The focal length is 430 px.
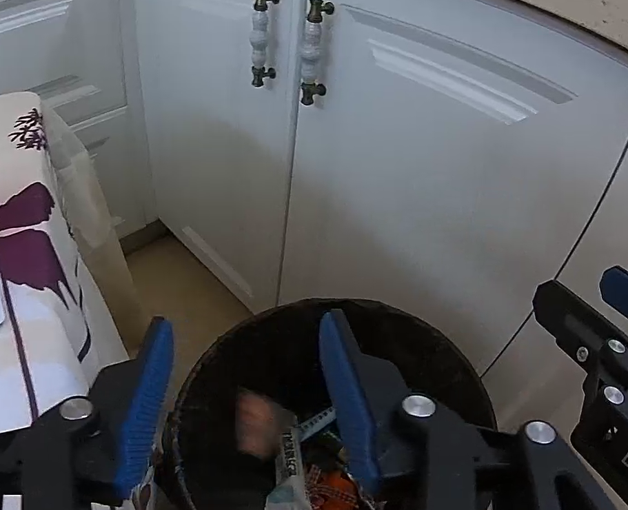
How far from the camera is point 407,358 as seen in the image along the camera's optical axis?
415 mm

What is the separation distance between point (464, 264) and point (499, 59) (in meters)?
0.208

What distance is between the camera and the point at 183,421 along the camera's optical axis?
0.303 meters

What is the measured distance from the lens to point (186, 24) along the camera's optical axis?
533 mm

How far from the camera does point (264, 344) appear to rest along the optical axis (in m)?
0.399

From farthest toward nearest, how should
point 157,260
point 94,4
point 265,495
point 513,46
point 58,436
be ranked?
point 157,260 → point 94,4 → point 265,495 → point 513,46 → point 58,436

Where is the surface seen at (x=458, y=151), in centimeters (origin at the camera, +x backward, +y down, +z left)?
(-36.9, -9.2, -13.6)

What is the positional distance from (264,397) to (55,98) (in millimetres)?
598

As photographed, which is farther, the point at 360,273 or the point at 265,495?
the point at 360,273

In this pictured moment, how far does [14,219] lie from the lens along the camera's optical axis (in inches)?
7.46

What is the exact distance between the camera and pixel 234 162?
625 mm

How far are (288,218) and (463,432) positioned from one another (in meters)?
0.535

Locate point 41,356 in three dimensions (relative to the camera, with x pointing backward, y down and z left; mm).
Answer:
(-139, 43, 106)

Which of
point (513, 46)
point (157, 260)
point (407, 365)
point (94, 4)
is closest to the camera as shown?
point (513, 46)

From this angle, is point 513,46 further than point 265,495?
No

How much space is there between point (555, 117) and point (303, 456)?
1.324ft

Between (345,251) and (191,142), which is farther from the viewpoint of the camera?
(191,142)

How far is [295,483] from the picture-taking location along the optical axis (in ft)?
1.202

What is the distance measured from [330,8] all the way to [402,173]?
18.3 cm

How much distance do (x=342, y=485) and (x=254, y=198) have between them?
0.425 m

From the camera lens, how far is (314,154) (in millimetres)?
501

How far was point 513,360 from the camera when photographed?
1.404ft

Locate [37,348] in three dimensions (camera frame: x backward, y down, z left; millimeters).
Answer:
(-141, 40, 109)
